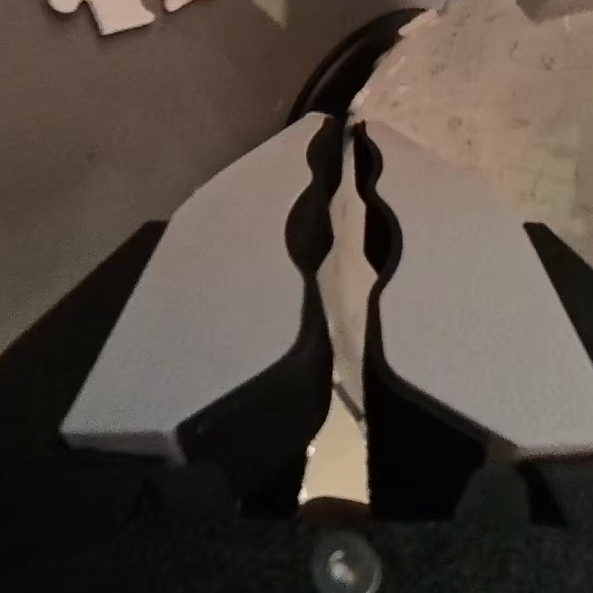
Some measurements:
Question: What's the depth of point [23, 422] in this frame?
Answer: Approximately 2.8 in

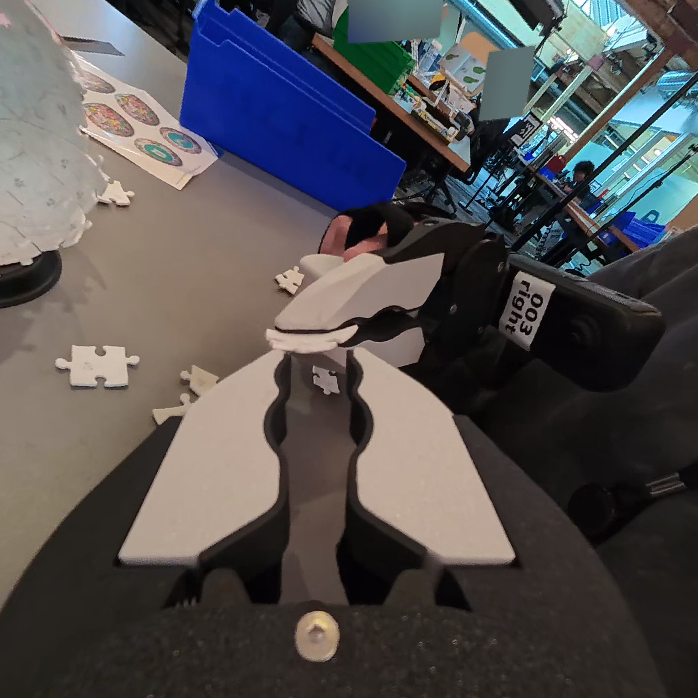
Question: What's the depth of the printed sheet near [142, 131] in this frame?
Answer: Approximately 15.4 in

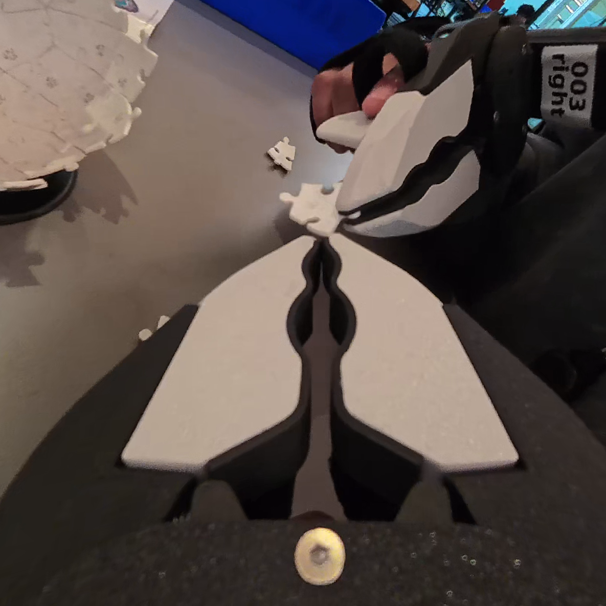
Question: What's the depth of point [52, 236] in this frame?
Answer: Approximately 7.7 in

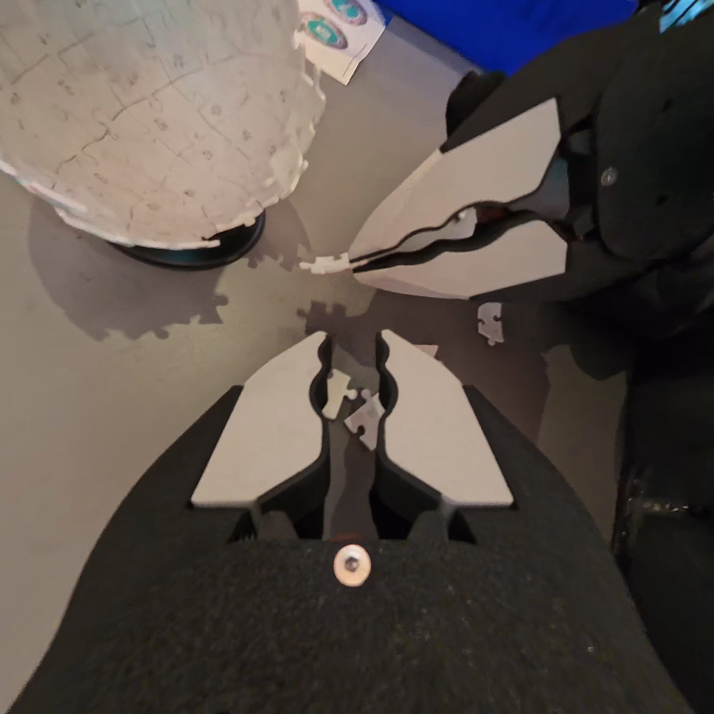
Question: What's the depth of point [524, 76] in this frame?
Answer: Approximately 4.0 in

